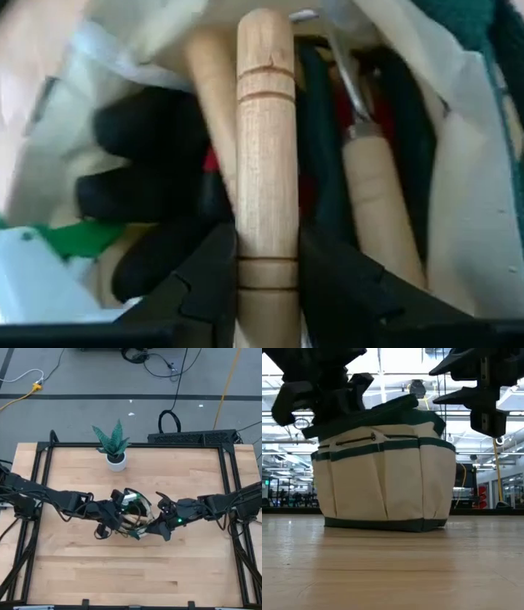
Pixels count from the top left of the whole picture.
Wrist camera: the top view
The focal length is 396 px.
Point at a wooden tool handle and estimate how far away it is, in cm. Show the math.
Pixel: (266, 152)
Edges: (236, 195), (297, 195)
Size in pixels = 297 - 236 = 61 px
True size ≈ 1.6 cm
Distance = focal length * true size / size in pixels = 396 * 1.6 / 61 = 10.4 cm
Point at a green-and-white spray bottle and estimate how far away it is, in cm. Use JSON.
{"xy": [13, 261], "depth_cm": 12.8}
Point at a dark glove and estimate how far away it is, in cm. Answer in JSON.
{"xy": [154, 187], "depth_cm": 16.4}
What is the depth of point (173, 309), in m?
0.06
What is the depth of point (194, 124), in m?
0.17
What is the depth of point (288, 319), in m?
0.09
